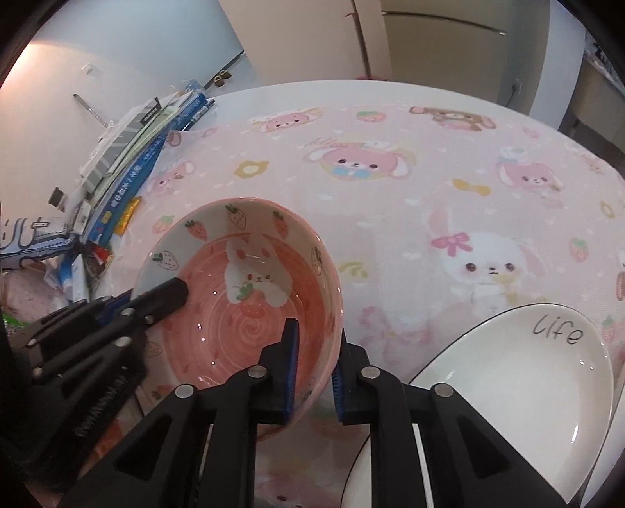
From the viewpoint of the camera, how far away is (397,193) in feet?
0.549

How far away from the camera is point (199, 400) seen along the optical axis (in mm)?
64

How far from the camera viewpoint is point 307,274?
0.126m

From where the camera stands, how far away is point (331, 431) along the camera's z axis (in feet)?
0.386

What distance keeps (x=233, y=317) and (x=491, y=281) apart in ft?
0.567

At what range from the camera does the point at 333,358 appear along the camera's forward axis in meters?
0.083

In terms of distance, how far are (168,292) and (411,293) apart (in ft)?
0.477

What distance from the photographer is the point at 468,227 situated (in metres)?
0.144

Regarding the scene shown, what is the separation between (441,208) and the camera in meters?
0.154

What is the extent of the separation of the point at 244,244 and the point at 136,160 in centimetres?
28.0

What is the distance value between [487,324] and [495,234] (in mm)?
82

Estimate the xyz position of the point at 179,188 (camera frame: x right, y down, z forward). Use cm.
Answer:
(-15.5, -8.7, 24.0)

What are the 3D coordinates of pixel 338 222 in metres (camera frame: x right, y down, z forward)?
(0.019, -0.029, 0.170)

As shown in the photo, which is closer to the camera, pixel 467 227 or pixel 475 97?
pixel 467 227

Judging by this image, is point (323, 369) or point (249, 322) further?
point (249, 322)

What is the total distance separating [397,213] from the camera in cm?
16.1

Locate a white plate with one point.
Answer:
[520,395]

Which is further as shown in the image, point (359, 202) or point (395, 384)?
point (359, 202)
